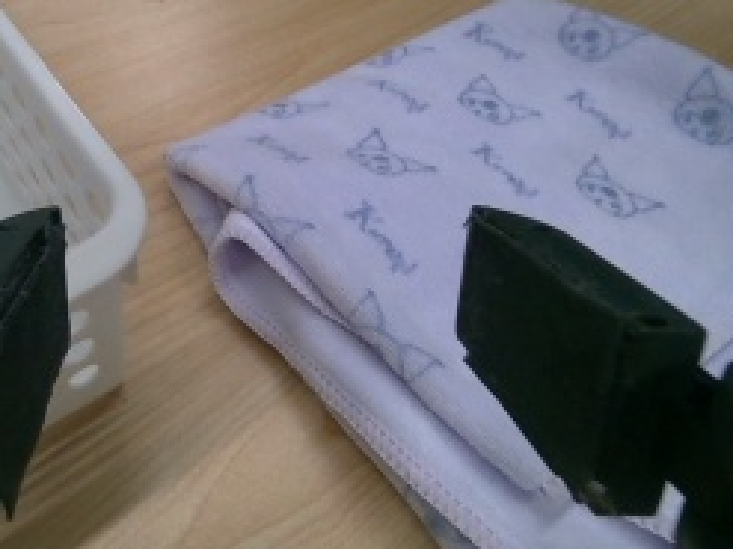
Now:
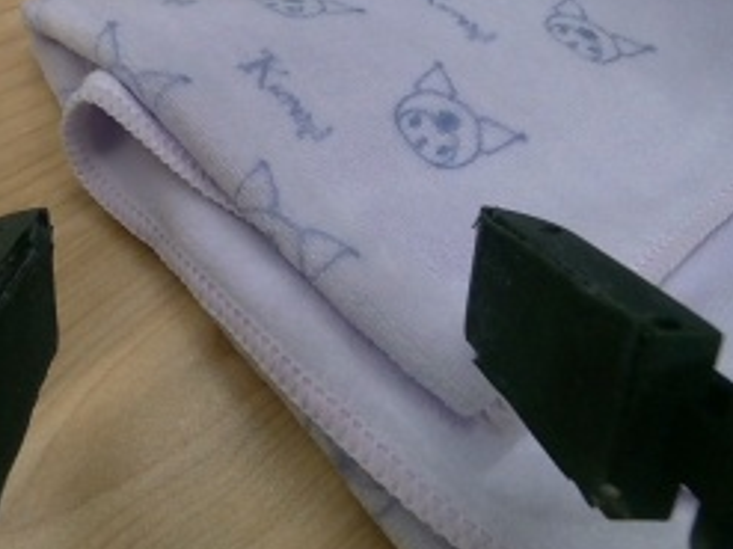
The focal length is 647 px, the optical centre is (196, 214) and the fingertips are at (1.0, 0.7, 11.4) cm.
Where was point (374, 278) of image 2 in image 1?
[456, 383]
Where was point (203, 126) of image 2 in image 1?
[325, 262]
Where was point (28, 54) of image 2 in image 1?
[165, 185]
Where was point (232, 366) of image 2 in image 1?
[339, 445]
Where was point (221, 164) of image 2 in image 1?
[339, 292]
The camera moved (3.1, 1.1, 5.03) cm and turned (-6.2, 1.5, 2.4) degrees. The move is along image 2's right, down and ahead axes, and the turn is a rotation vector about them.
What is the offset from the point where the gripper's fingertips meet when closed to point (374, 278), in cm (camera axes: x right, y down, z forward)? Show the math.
Same point in image 1: (456, 383)
Lens distortion: small
Without the rotation = (456, 383) rotated by (6.2, -1.5, -2.4) degrees = (437, 298)
Disparity in x = 437 - 374 = 63 px
Pixels from centre = 437 - 196 = 241 px
Depth = (focal length · move right - pixels from centre · move ahead) / disparity = (647 · 3.1 - 241 · 5.03) / 63 = (2005.7 - 1212.23) / 63 = 793.47 / 63 = 12.6 cm
Right of the camera = (x - centre x) · depth / focal length = (374 - 196) · 12.6 / 647 = 3.5 cm
Down from the camera = (y - centre y) · depth / focal length = (278 - 214) · 12.6 / 647 = 1.2 cm
Offset = (right, down, depth) - fingertips = (3.5, 1.2, 12.6) - (1.0, 0.7, 11.4) = (2.5, 0.5, 1.2) cm
Would closing now pinch that exact spot? maybe
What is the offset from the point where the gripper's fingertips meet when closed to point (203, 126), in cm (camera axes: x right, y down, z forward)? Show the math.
Same point in image 1: (325, 262)
Lens distortion: small
Without the rotation = (325, 262) rotated by (6.2, -1.5, -2.4) degrees = (308, 187)
Disparity in x = 308 - 203 = 105 px
Pixels from centre = 308 - 196 = 112 px
Depth = (focal length · move right - pixels from centre · move ahead) / disparity = (647 · 3.1 - 112 · 5.03) / 105 = (2005.7 - 563.36) / 105 = 1442.34 / 105 = 13.7 cm
Right of the camera = (x - centre x) · depth / focal length = (203 - 196) · 13.7 / 647 = 0.1 cm
Down from the camera = (y - centre y) · depth / focal length = (126 - 214) · 13.7 / 647 = -1.9 cm
Offset = (right, down, depth) - fingertips = (0.1, -1.9, 13.7) - (1.0, 0.7, 11.4) = (-0.9, -2.6, 2.3) cm
Would closing now pinch that exact spot? no
